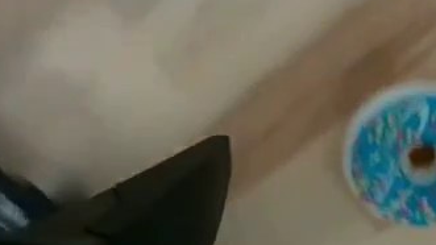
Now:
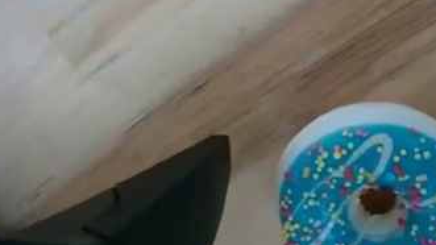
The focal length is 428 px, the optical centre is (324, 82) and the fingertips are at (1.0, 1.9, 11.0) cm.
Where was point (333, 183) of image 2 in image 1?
[391, 144]
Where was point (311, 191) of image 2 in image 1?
[375, 152]
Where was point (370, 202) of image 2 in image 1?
[417, 157]
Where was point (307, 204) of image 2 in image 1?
[373, 162]
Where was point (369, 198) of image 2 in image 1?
[415, 155]
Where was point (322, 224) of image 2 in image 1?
[386, 177]
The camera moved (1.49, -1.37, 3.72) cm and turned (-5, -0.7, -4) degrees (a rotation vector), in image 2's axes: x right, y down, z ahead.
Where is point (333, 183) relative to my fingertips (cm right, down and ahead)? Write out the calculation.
Match in image 1: (391, 144)
Lens distortion: small
With the camera's turn undone = (391, 144) rotated by (5, 0.7, 4) degrees = (393, 111)
Shift in y = 111 - 183 = -72 px
Pixels from centre = 111 - 82 = 29 px
Depth = (focal length × move down - pixels from centre × move ahead) / shift = (428 × (-1.37) - 29 × 3.72) / (-72) = (-586.36 - 107.88) / (-72) = -694.24 / (-72) = 9.6 cm
Right of the camera = (x - centre x) × depth / focal length = (333 - 324) × 9.6 / 428 = 0.2 cm
Down from the camera = (y - centre y) × depth / focal length = (183 - 82) × 9.6 / 428 = 2.3 cm
From the fingertips = (right, down, depth) - fingertips = (0.2, 2.3, 9.6) - (1.0, 1.9, 11.0) = (-0.8, 0.4, -1.4) cm
Between the fingers? yes
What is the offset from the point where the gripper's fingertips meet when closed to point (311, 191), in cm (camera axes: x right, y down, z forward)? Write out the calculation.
Match in image 1: (375, 152)
Lens distortion: small
With the camera's turn undone = (375, 152) rotated by (5, 0.7, 4) degrees = (376, 118)
Shift in y = 118 - 191 = -73 px
Pixels from centre = 118 - 82 = 36 px
Depth = (focal length × move down - pixels from centre × move ahead) / shift = (428 × (-1.37) - 36 × 3.72) / (-73) = (-586.36 - 133.92) / (-73) = -720.28 / (-73) = 9.9 cm
Right of the camera = (x - centre x) × depth / focal length = (311 - 324) × 9.9 / 428 = -0.3 cm
Down from the camera = (y - centre y) × depth / focal length = (191 - 82) × 9.9 / 428 = 2.5 cm
From the fingertips = (right, down, depth) - fingertips = (-0.3, 2.5, 9.9) - (1.0, 1.9, 11.0) = (-1.3, 0.6, -1.1) cm
Between the fingers? yes
